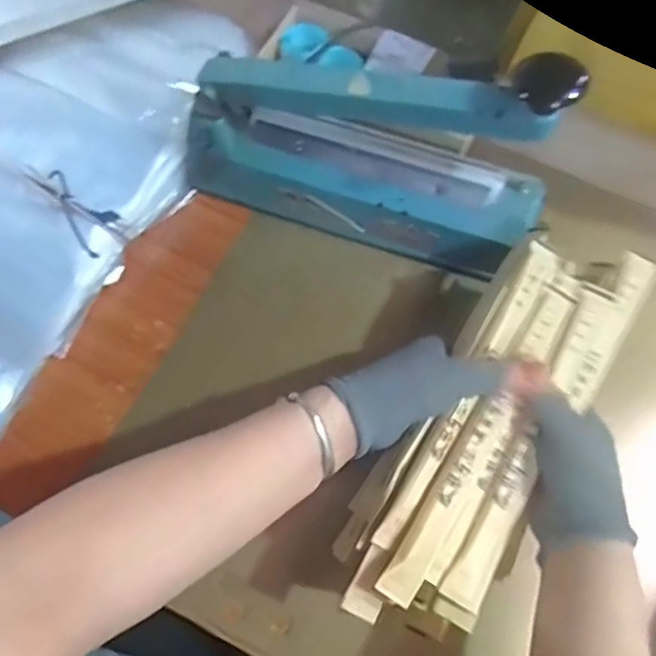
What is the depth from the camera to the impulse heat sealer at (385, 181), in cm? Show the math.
Edge pixels: (196, 80), (545, 187)
Actual size across the line of sight ≈ 28.4 cm
Size in the image = √((545 - 196)² + (187 - 80)²) = 365 px
Focal length ≈ 570 px
Distance from the camera = focal length × actual size / size in the image = 570 × 28.4 / 365 = 44.4 cm
